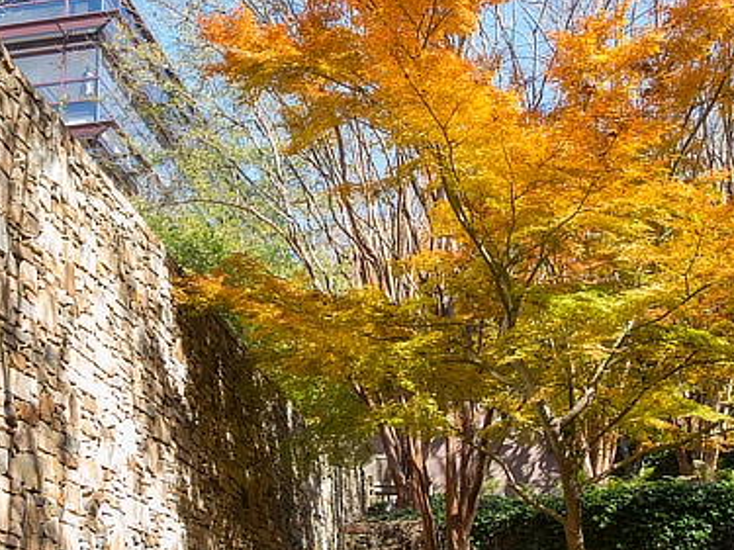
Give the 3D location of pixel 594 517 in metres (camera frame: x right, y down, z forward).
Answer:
(2.54, 2.71, 11.60)

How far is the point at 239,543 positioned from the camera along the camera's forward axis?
30.1ft

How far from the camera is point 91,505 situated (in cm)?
591

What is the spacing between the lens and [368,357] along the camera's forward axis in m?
7.89

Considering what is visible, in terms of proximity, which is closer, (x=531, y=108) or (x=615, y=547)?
(x=531, y=108)

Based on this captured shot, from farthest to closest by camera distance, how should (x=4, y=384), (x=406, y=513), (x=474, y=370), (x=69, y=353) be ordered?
(x=406, y=513) → (x=474, y=370) → (x=69, y=353) → (x=4, y=384)

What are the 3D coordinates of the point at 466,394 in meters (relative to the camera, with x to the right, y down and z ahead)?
(0.82, 0.98, 8.51)

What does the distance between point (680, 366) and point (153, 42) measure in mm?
10150

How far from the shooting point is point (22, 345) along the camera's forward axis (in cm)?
522

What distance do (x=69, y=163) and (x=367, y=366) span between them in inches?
115

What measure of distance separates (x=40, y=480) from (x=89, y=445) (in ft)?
2.40

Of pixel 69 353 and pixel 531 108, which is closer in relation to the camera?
pixel 69 353

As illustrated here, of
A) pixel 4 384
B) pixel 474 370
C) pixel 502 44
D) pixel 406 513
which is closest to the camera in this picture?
pixel 4 384

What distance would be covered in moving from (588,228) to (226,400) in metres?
3.61

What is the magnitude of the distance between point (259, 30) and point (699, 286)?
148 inches

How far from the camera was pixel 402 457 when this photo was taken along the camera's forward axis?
11448mm

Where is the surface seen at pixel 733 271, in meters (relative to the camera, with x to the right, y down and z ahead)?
(2.45, -0.03, 6.89)

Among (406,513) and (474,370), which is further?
(406,513)

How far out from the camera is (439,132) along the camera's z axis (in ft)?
22.7

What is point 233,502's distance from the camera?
29.8ft

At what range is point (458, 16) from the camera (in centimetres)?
739

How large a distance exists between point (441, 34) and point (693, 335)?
2.81 metres

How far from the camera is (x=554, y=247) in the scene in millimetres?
7818
